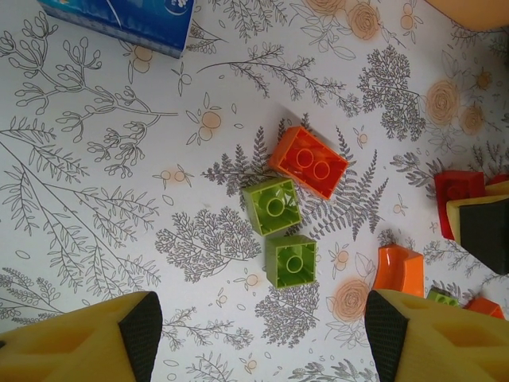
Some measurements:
Prompt: Under 10 cm from my fingertips to the blue block at <119, 20>? Return a boolean.
Response: False

Prompt: Depth reading at the orange brick at <308, 161>? No need to be exact. Reply in plain English.
Response: The orange brick at <308, 161> sits about 21 cm away.

Prompt: Which way is the lime brick at <290, 260> from the gripper, left or right? Reply in plain English.
Response: Right, that's it.

Prompt: Tell me whether the orange brick at <308, 161> sits left of the fingers. Return a boolean.
Response: False

